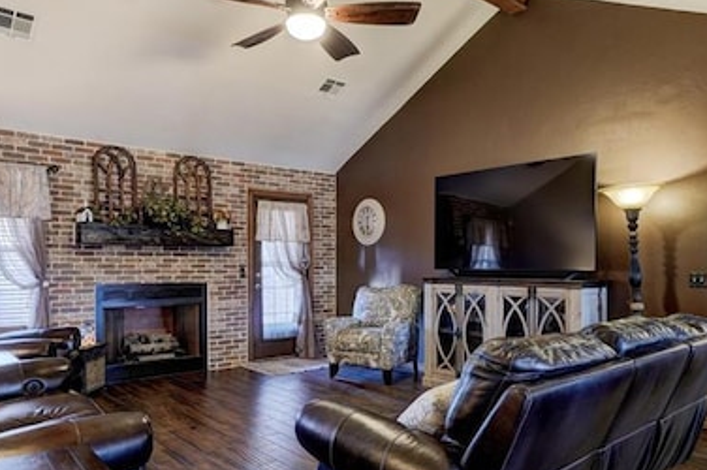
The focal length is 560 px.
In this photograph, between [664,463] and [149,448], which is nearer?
[149,448]

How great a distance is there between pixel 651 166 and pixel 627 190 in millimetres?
445

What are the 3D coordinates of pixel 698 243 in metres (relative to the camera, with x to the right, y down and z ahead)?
(2.51, 0.07, 4.06)

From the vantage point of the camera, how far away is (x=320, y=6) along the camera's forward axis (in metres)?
3.46

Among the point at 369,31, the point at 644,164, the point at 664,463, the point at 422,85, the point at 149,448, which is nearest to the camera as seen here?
the point at 149,448

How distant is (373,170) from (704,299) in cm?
375

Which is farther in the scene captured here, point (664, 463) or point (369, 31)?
point (369, 31)

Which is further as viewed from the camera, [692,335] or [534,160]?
[534,160]

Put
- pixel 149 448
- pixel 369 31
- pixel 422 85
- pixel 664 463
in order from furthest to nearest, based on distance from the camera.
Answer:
pixel 422 85
pixel 369 31
pixel 664 463
pixel 149 448

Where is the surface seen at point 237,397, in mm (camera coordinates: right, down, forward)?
(-1006, 1418, 4749)

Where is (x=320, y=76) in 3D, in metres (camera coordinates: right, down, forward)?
(-0.33, -1.55, 5.55)

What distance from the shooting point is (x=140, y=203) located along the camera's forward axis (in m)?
5.63

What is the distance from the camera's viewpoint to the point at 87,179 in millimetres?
5389

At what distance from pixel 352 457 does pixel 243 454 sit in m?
1.71

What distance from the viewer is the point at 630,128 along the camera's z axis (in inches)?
174

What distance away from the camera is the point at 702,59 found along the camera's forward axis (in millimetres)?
4035

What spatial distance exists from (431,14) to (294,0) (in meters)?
2.20

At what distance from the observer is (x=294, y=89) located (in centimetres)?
560

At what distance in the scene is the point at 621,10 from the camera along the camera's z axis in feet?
14.6

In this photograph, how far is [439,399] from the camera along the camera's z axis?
2.02 m

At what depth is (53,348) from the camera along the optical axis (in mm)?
3972

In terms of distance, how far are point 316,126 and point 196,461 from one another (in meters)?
4.01

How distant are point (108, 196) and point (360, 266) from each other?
2.93m
